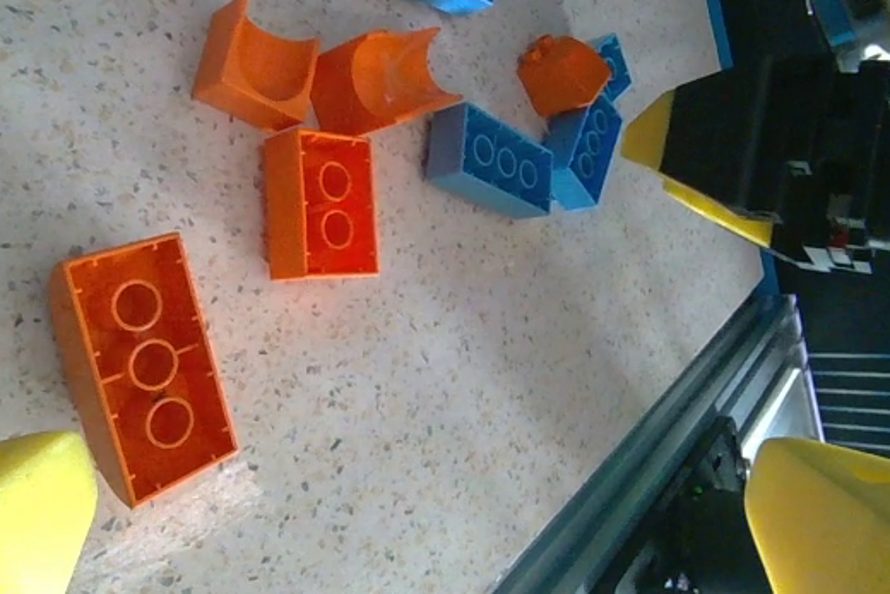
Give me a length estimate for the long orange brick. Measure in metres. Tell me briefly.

At its longest, the long orange brick measures roughly 0.064 metres.

